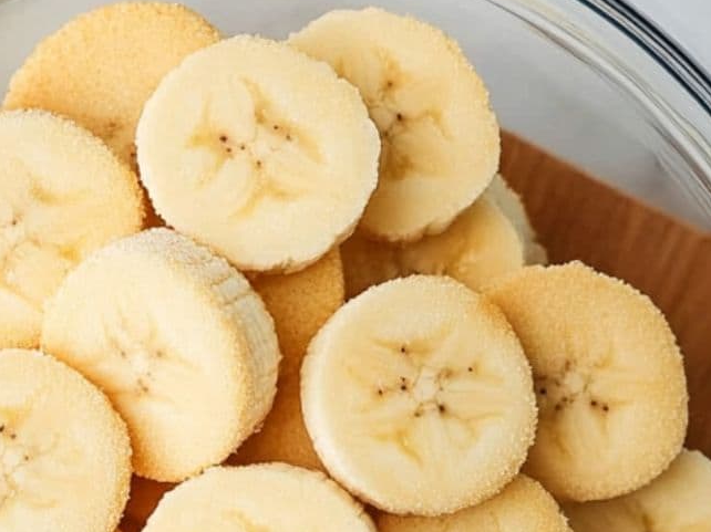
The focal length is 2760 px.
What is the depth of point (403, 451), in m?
0.36
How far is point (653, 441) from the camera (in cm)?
37.7
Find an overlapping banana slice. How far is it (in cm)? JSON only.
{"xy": [412, 114], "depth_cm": 38.1}
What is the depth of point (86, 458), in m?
0.37
